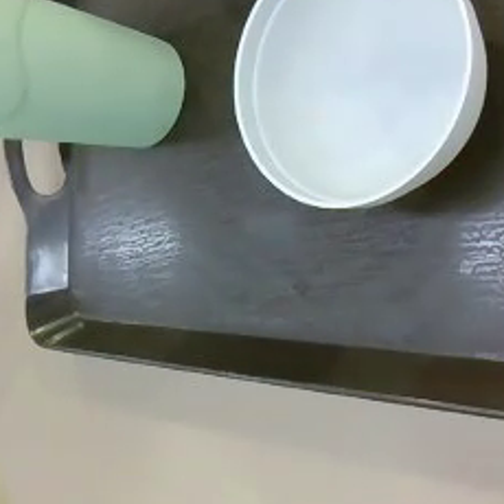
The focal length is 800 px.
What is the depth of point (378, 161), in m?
0.327
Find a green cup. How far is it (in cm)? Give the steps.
Position in the image: (44, 66)
Edge pixels: (4, 139), (46, 0)
Size in the image = √((46 - 4)² + (139 - 0)²) = 145 px
Physical size ≈ 7.2 cm
Depth = focal length × physical size / size in the image = 800 × 7.2 / 145 = 39.7 cm
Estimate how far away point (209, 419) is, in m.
0.437
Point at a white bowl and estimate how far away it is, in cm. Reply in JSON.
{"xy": [360, 66], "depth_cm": 33.4}
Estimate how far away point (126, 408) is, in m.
0.492
